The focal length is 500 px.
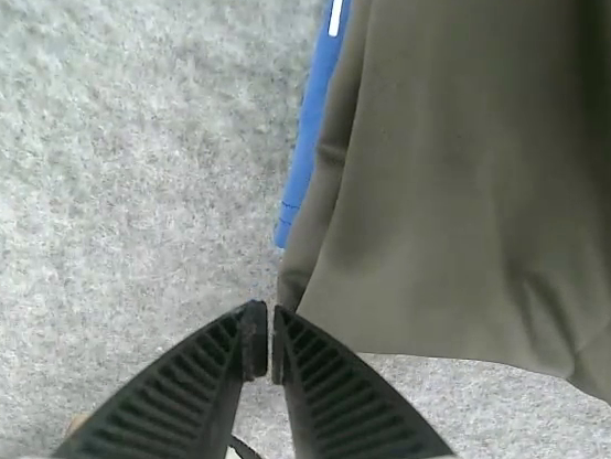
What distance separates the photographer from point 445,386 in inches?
9.78

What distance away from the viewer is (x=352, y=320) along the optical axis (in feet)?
0.502

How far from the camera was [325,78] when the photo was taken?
158 millimetres

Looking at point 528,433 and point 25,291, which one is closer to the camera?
point 25,291

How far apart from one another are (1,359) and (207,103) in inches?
6.82

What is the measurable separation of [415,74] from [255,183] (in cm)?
9.4

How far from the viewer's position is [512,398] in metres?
0.251

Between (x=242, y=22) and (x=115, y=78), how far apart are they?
5.2 centimetres

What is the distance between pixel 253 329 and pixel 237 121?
0.097 meters

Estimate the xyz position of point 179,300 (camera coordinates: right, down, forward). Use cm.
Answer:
(-5.9, 3.3, 23.0)

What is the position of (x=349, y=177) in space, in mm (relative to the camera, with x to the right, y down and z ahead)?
(12, -14, 134)

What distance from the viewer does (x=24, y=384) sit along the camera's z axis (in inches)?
10.11

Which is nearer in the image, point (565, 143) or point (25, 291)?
point (565, 143)

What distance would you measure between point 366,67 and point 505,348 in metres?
0.109

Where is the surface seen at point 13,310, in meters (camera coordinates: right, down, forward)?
(-0.139, 0.039, 0.236)

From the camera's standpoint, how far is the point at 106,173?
203 mm

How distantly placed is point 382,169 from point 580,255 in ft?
0.228

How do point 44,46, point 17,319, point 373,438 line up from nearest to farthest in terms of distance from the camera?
point 373,438
point 44,46
point 17,319

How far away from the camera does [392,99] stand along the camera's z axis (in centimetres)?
12.6

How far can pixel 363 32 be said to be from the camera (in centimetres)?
12.5

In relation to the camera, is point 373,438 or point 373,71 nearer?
point 373,438

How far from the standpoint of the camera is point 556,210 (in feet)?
0.481

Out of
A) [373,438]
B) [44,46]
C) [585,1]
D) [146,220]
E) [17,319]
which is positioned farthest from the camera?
[17,319]
